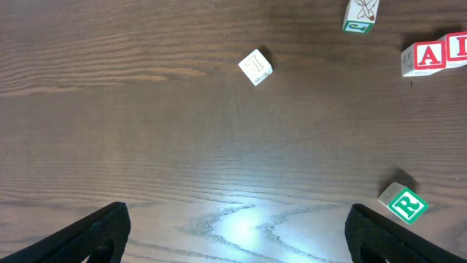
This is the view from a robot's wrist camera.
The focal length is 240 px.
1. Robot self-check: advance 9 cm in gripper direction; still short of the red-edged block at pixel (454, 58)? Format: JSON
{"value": true}
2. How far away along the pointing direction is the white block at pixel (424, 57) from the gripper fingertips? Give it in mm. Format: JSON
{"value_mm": 186}
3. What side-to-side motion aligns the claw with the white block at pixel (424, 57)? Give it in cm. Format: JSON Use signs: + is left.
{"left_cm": -19.9}
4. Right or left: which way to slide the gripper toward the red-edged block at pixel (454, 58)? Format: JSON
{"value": "right"}
